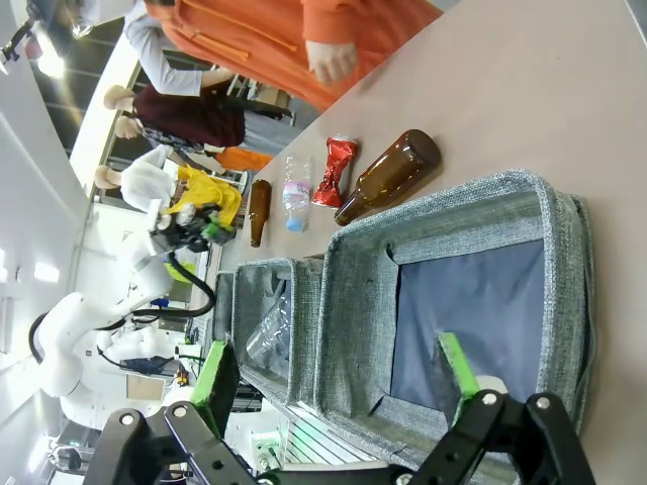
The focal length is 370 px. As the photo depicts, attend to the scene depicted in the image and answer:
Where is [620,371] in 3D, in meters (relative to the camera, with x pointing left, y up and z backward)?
(-0.212, -0.087, -0.190)

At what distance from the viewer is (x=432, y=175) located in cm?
42.2

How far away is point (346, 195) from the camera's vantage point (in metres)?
0.609

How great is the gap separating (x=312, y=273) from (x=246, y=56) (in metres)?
0.492

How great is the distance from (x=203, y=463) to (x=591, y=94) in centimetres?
35.9

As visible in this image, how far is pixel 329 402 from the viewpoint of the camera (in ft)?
1.342

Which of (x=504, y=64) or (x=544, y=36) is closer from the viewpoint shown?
(x=544, y=36)

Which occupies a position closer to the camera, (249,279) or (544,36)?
(544,36)

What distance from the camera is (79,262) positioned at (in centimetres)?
480.3

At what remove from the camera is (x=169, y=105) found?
1.897 m

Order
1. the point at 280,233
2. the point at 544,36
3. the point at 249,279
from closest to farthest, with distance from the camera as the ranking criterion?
the point at 544,36
the point at 249,279
the point at 280,233

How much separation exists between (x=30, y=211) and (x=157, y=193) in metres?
1.863

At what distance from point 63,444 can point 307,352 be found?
5391 millimetres

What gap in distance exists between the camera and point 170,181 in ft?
7.929

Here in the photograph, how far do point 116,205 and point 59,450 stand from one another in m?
4.356

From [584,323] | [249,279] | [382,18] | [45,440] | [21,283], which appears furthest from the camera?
[45,440]

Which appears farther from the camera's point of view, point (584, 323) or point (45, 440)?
point (45, 440)

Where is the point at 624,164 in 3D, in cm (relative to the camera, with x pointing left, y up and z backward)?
(-23.1, 6.7, -20.8)

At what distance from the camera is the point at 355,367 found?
17.24 inches

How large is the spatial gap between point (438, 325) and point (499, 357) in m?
0.087

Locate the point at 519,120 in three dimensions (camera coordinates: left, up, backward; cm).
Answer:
(-19.3, 12.9, -31.2)

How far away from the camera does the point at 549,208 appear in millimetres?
191

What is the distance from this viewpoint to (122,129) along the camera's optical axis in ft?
7.821
